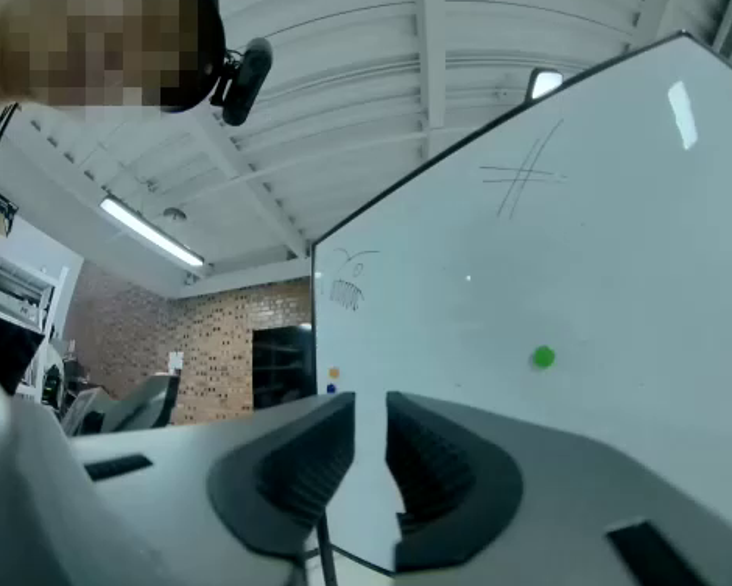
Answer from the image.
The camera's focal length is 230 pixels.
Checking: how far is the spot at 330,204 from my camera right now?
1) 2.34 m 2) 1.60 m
1
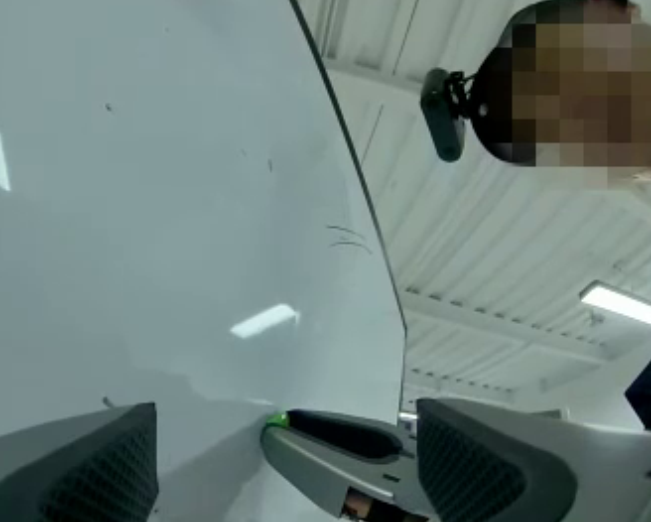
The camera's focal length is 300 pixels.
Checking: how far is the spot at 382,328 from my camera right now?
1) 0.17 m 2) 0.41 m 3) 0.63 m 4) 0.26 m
3
